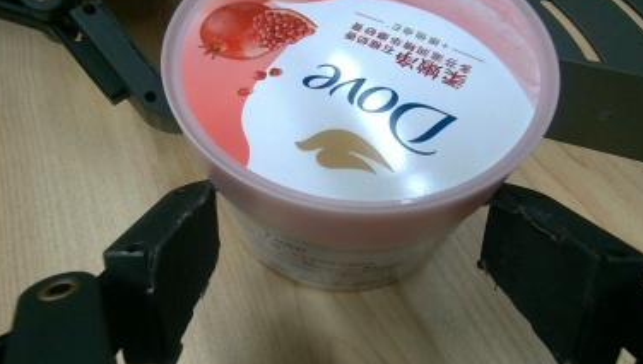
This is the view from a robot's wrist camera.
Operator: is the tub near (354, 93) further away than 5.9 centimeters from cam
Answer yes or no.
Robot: yes
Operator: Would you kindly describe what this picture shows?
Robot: A pink Dove tub with a pomegranate on its lid sits on a light wood-look surface, with black gripper fingers on either side of it.
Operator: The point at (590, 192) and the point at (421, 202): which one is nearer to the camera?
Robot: the point at (421, 202)
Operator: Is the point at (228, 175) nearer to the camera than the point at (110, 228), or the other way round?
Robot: the point at (228, 175)
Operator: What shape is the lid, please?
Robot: The lid is round.
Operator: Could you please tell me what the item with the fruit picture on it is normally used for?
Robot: Caring for the skin
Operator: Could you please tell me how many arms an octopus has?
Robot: Eight arms
